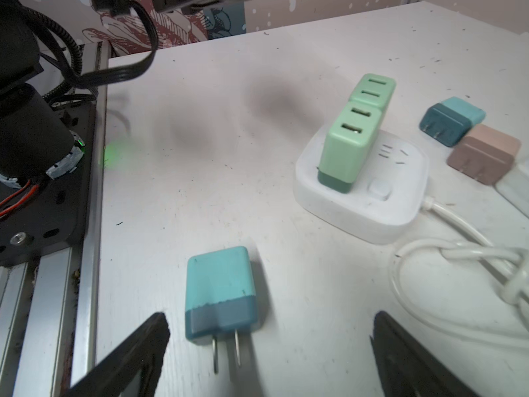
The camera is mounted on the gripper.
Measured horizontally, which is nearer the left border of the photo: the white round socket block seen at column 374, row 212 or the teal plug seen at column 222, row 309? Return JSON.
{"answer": "the teal plug"}
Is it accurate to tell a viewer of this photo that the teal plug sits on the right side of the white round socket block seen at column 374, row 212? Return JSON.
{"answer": "no"}
